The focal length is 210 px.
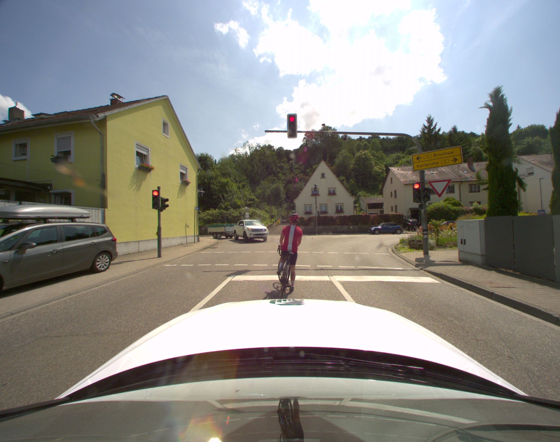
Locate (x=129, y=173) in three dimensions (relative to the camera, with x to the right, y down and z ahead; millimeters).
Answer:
(-7825, -2340, 10643)

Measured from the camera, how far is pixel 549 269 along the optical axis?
4.58m

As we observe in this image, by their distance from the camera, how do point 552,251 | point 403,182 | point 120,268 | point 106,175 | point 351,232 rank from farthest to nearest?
1. point 403,182
2. point 351,232
3. point 106,175
4. point 120,268
5. point 552,251

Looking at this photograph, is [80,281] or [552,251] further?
[80,281]

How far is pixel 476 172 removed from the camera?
7.76 m

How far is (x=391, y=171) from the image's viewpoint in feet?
128

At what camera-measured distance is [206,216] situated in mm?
35192

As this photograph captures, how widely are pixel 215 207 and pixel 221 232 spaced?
2130 cm

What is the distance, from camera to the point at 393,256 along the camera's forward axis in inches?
348

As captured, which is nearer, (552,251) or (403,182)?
(552,251)

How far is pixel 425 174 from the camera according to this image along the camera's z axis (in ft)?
114

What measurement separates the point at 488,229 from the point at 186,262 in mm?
10380

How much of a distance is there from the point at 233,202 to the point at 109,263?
30037mm

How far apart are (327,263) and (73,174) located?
1225 cm

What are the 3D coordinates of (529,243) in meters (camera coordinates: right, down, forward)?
(5.84, 0.57, 4.99)

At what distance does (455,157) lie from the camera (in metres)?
8.64

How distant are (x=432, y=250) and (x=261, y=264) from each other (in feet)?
26.9

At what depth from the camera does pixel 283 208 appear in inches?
2232

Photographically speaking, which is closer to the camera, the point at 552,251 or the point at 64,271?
the point at 552,251

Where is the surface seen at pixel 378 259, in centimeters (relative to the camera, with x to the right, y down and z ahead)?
(372, 154, 828)

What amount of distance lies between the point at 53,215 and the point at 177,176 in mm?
9599

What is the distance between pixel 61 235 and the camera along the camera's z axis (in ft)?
18.8

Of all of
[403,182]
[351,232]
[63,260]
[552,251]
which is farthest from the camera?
[403,182]
